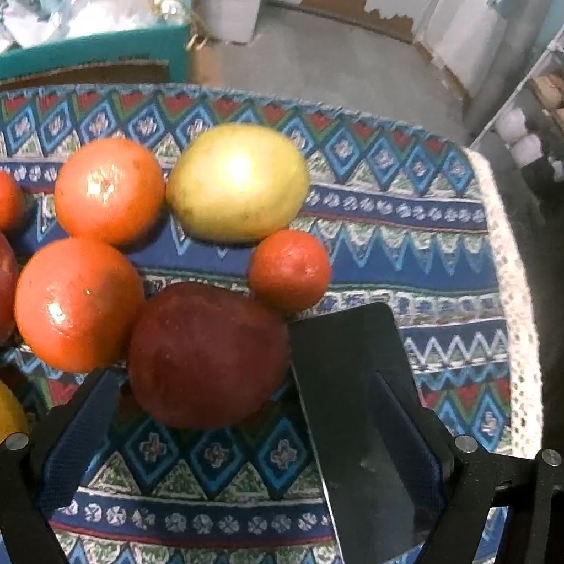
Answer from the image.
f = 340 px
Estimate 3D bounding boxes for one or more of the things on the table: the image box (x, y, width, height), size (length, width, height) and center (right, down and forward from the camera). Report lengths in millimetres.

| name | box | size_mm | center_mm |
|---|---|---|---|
| yellow pear | [166, 123, 144, 121] | [73, 54, 62] | [-24, -46, 186] |

